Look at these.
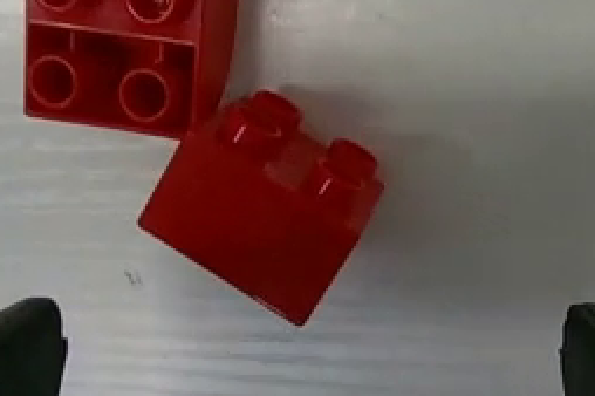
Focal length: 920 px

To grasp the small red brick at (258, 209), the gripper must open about 0.031 m.
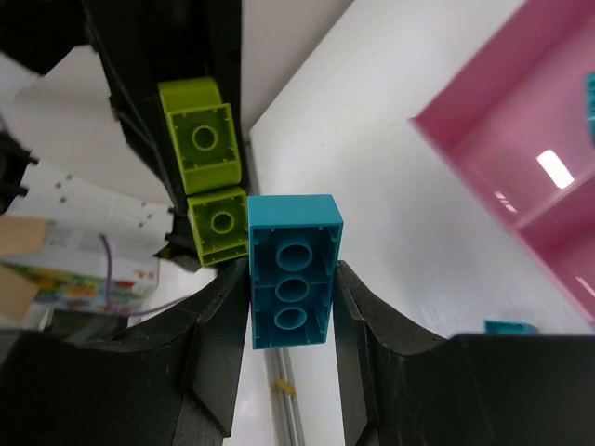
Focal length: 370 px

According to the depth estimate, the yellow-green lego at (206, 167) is 0.196 m from the camera.
